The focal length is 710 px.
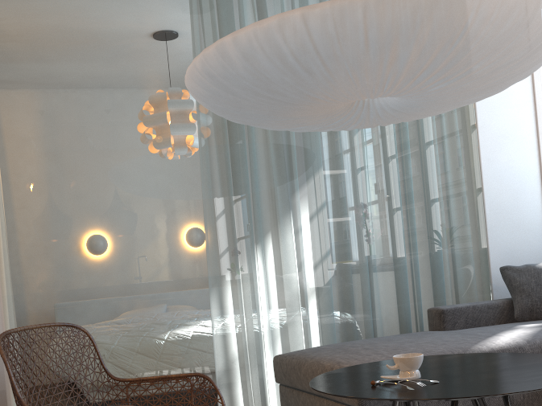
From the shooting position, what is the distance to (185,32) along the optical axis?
13.0ft

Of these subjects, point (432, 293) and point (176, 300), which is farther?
point (432, 293)

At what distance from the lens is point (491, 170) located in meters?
4.53

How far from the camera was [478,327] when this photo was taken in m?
3.80

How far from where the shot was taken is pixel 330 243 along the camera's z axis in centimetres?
409

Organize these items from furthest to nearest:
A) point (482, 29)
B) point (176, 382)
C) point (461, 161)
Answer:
point (461, 161), point (176, 382), point (482, 29)

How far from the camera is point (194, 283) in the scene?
149 inches

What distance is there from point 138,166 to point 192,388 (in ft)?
4.46

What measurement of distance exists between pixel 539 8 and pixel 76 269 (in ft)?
7.83

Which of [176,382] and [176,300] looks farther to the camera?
[176,300]

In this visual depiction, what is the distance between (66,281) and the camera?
355cm

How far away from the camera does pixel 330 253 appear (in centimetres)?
408

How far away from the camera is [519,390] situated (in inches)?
69.8

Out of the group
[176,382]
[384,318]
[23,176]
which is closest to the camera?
[176,382]

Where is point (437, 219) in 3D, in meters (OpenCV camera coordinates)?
(1.01, 0.11, 4.36)

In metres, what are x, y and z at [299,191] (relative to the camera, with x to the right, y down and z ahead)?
(0.16, -0.06, 4.06)

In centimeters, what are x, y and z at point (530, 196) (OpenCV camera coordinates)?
(165, -4, 462)

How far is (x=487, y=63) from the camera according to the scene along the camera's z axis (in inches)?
101

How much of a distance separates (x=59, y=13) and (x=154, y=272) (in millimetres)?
1396

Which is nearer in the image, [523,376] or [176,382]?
[523,376]

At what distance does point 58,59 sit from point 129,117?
0.45 metres

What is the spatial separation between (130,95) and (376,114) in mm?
1385

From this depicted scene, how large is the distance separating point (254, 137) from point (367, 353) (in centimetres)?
145
